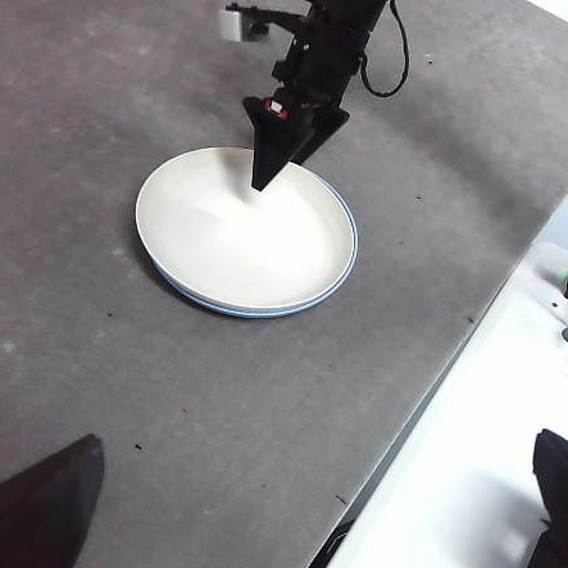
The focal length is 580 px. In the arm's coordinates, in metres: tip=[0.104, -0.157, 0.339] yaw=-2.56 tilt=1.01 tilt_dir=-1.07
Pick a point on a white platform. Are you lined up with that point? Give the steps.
White platform: at (441, 541)
Going straight down, the gripper lands: below the picture
Offset right in the picture ≈ 0.131 m
Offset up in the picture ≈ 0.074 m
Picture right, in the arm's axes = (cos(yaw), sin(yaw)) = (cos(-2.56), sin(-2.56)) = (-0.836, -0.549)
Picture up, in the arm's axes = (-sin(yaw), cos(yaw)) = (0.549, -0.836)
Move = offset right × picture right + offset up × picture up = 0.131 × (-0.836, -0.549) + 0.074 × (0.549, -0.836) = (-0.069, -0.134) m
Target = tip + move = (0.104, -0.157) + (-0.069, -0.134) = (0.035, -0.291) m
Length of the move = √((-0.069)² + (-0.134)²) = 0.151 m
Lined up (within 0.02 m)? 0.151 ≥ 0.02, so no
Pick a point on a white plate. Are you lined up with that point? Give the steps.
White plate: at (250, 253)
Going straight down, the gripper lands: below the picture
Offset right in the picture ≈ -0.032 m
Offset up in the picture ≈ 0.324 m
Picture right, in the arm's axes = (cos(yaw), sin(yaw)) = (cos(-2.56), sin(-2.56)) = (-0.836, -0.549)
Picture up, in the arm's axes = (-sin(yaw), cos(yaw)) = (0.549, -0.836)
Move = offset right × picture right + offset up × picture up = -0.032 × (-0.836, -0.549) + 0.324 × (0.549, -0.836) = (0.205, -0.253) m
Target = tip + move = (0.104, -0.157) + (0.205, -0.253) = (0.309, -0.410) m
Length of the move = √(0.205² + (-0.253)²) = 0.326 m
Lined up (within 0.02 m)? 0.326 ≥ 0.02, so no
